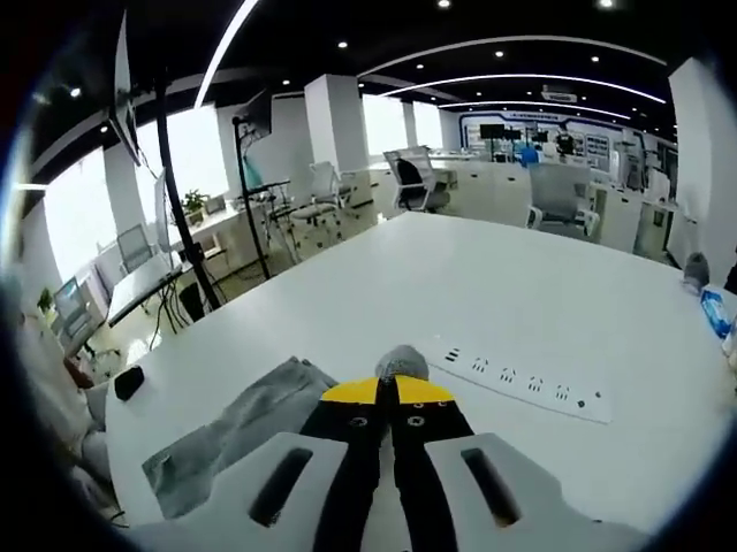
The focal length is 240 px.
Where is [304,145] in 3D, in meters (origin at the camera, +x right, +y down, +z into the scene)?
(-1.564, -2.510, 4.375)

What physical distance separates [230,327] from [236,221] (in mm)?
1649

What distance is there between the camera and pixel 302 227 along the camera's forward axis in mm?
3316

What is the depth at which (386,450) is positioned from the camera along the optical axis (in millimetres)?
203

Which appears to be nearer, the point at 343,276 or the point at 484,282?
the point at 484,282

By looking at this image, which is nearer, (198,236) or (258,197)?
(198,236)

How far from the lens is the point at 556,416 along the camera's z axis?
0.19 m

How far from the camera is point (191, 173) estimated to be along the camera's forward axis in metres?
3.03

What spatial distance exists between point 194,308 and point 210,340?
179.7 centimetres

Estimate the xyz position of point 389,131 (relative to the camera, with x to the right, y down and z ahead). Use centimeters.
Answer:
(21.1, -328.9, 523.4)

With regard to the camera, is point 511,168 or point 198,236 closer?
point 198,236

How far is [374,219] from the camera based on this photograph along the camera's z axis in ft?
11.63

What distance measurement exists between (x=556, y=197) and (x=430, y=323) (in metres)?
1.97

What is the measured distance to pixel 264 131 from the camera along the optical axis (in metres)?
1.29

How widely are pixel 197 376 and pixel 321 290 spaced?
0.32 meters

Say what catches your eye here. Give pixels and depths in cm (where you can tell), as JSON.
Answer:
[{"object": "table", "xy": [485, 286], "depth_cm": 45.6}, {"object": "white power strip", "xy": [524, 381], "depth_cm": 25.3}, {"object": "towel", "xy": [401, 363]}]

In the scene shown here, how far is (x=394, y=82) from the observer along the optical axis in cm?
440.0

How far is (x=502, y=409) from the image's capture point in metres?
0.23
